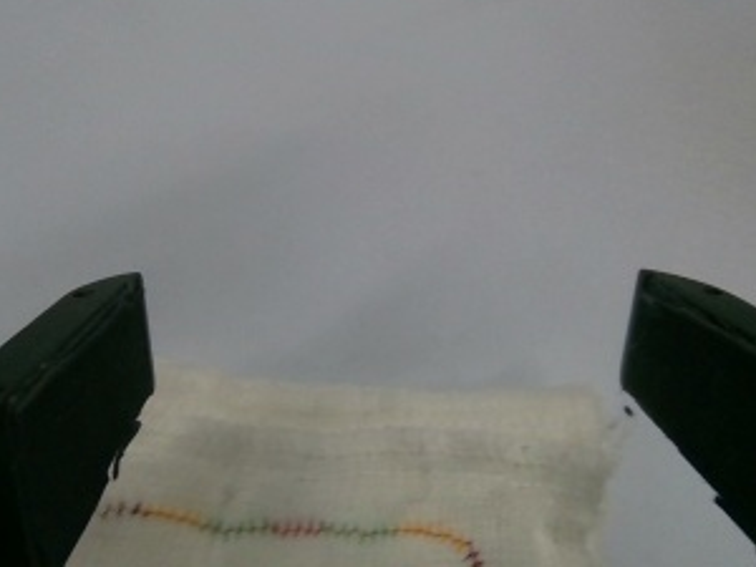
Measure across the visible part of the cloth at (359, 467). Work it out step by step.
Real size ≈ 13.8 cm
Edges: (122, 467), (611, 467)
Size in the image = 611 − 122 = 489 px
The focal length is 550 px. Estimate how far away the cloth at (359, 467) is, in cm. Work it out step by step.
Distance = focal length × real size / size in the image = 550 × 13.8 / 489 = 15.5 cm
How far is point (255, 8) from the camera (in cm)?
26.1
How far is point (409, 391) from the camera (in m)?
0.165
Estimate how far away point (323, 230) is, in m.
0.195
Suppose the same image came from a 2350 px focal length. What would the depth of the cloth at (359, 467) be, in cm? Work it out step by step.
Distance = focal length × real size / size in the image = 2350 × 13.8 / 489 = 66.3 cm
